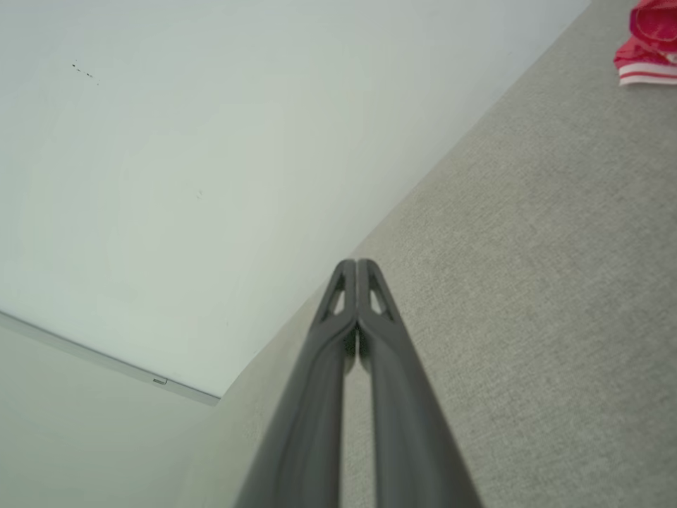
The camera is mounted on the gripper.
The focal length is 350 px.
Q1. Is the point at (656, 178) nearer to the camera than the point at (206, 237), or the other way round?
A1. point at (656, 178)

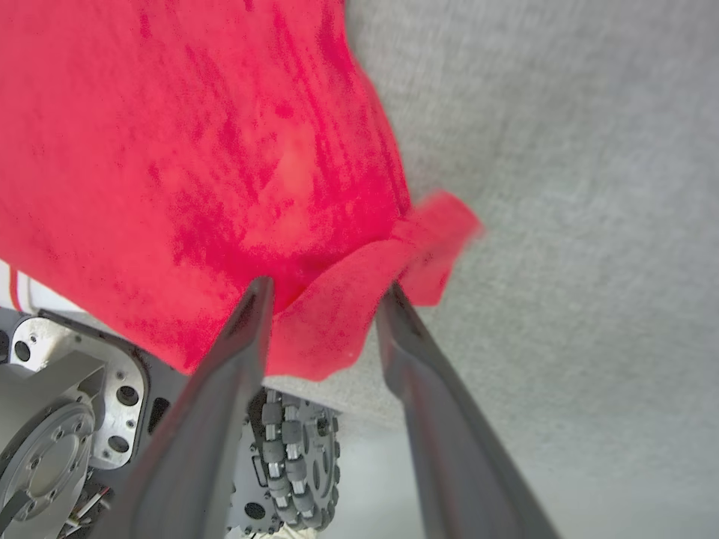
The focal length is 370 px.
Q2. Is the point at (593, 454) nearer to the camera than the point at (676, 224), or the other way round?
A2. point at (676, 224)

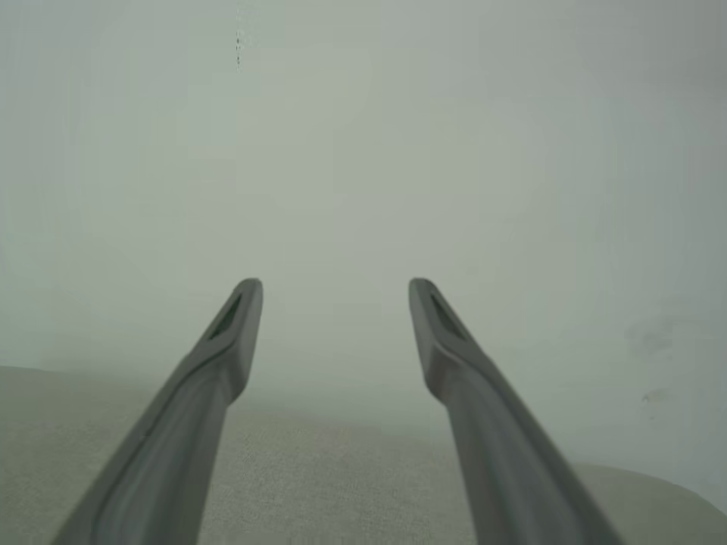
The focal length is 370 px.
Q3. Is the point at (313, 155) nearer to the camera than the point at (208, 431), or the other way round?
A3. point at (208, 431)

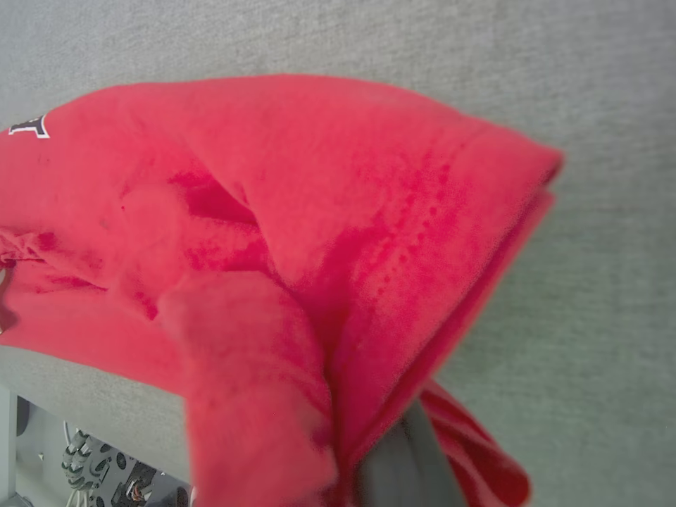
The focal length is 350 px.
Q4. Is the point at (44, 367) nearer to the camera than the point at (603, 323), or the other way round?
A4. point at (603, 323)

